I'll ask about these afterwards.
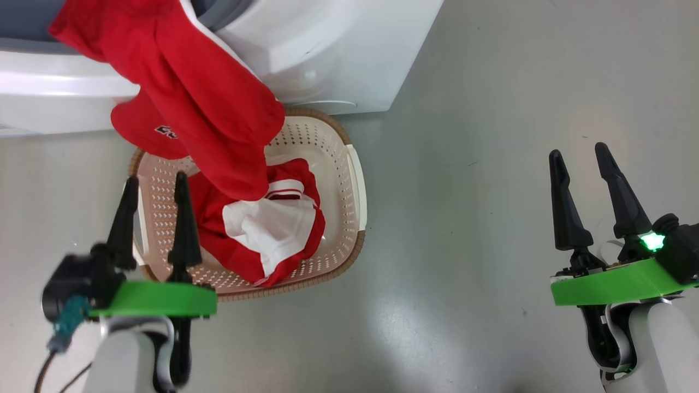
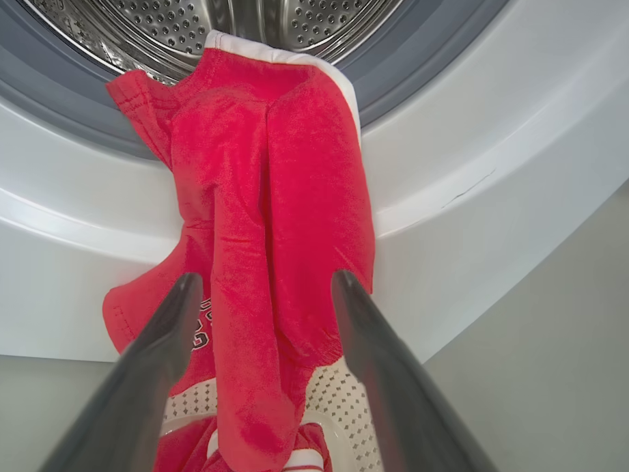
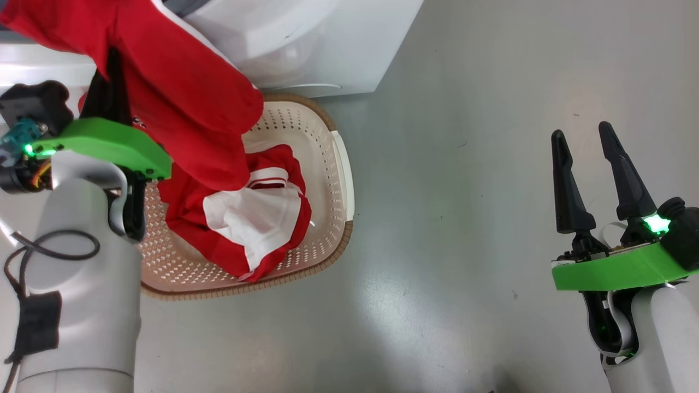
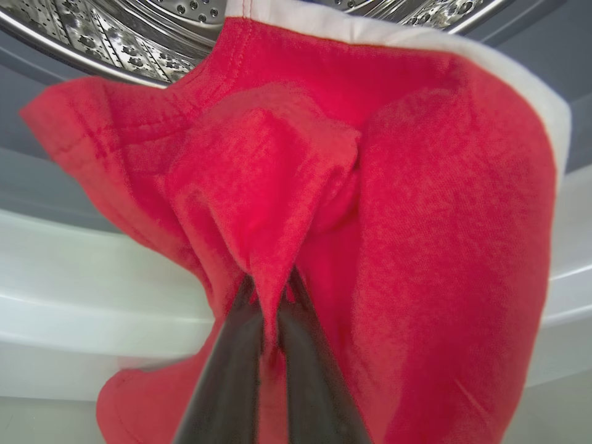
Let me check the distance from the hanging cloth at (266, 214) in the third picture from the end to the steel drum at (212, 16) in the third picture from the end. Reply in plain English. The distance separating the hanging cloth at (266, 214) in the third picture from the end and the steel drum at (212, 16) in the third picture from the end is roughly 35.8 cm.
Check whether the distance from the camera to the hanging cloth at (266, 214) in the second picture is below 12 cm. no
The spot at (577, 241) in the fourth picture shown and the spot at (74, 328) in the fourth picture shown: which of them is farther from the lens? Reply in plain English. Given the spot at (577, 241) in the fourth picture shown and the spot at (74, 328) in the fourth picture shown, the farther one from the lens is the spot at (74, 328) in the fourth picture shown.
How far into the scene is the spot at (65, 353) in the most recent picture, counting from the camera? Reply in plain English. In camera coordinates, the spot at (65, 353) in the most recent picture has a depth of 15.5 cm.
